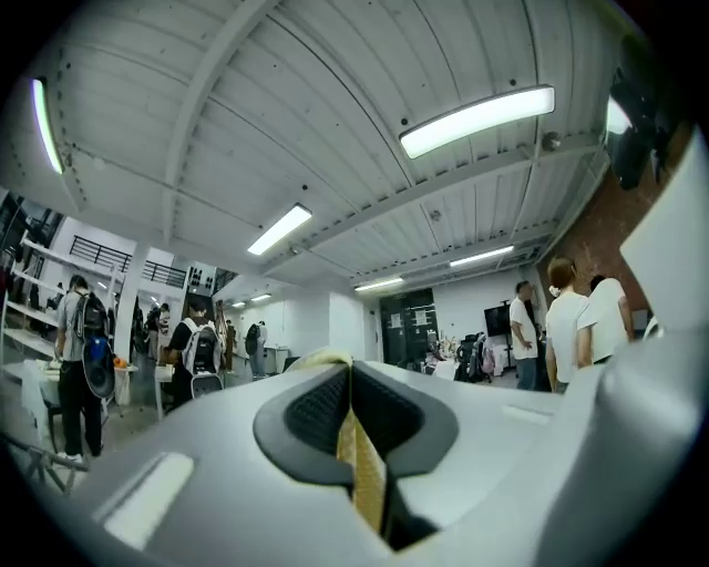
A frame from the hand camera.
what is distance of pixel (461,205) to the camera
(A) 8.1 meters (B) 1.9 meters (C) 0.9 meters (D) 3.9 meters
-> B
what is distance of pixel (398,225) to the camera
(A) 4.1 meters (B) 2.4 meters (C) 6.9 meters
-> B
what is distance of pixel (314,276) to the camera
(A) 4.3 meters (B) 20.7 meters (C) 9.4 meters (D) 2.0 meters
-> A
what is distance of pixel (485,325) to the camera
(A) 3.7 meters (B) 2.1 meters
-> A
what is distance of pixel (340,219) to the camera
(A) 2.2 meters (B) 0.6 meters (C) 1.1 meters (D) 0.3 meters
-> A
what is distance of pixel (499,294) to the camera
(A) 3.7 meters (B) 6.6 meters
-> A
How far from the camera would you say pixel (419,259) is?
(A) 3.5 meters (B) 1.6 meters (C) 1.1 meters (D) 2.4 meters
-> A
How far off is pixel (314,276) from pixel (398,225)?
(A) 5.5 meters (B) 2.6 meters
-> B
